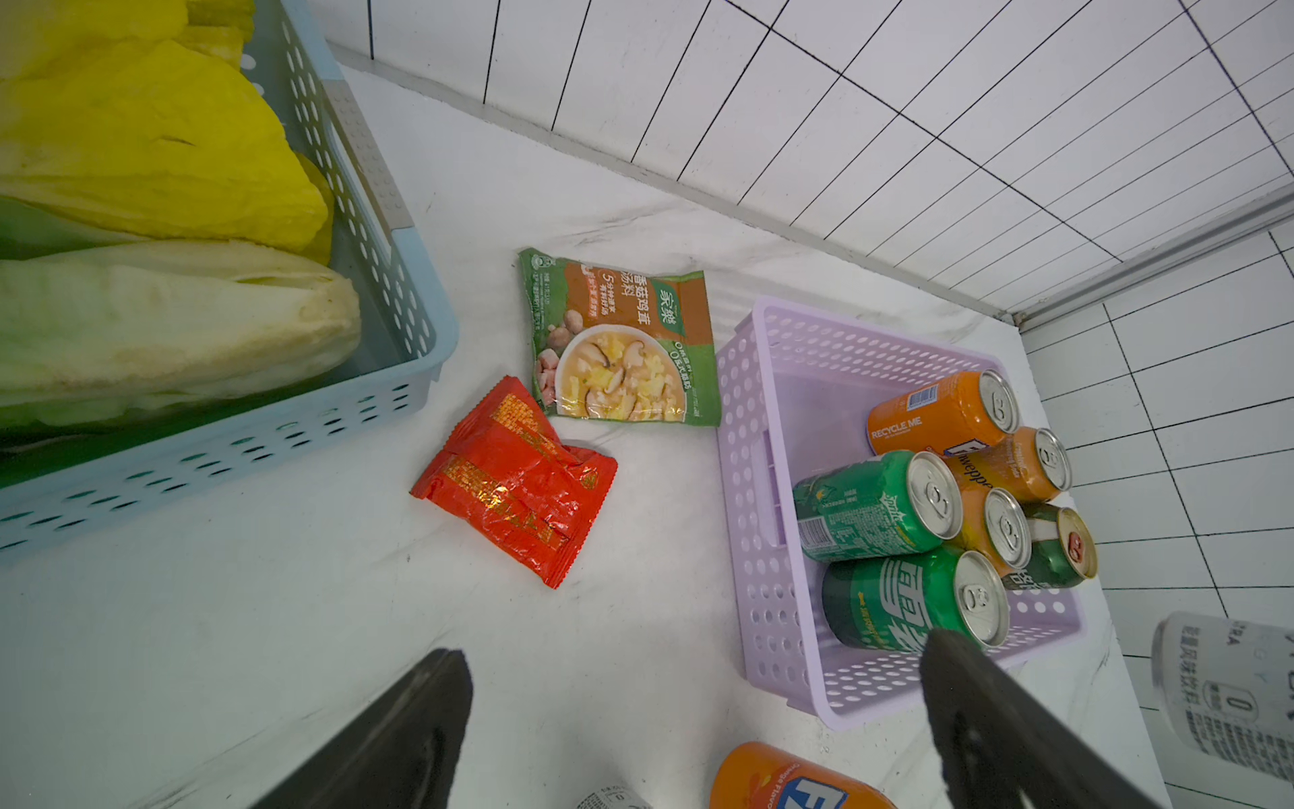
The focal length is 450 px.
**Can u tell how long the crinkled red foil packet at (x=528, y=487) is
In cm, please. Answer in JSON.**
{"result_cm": 9.8}

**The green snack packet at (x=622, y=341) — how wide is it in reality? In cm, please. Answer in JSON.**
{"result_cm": 14.3}

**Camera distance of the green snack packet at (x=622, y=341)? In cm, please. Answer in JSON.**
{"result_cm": 33.8}

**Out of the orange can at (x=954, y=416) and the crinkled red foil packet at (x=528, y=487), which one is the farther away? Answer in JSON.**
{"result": "orange can"}

